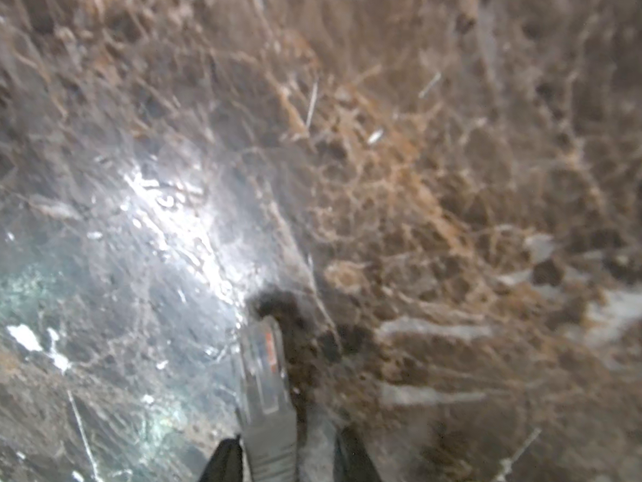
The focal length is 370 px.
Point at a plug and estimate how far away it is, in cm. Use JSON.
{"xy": [263, 371], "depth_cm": 8.1}
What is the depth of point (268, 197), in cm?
7.8
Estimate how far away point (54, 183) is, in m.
0.09
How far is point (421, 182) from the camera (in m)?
0.07
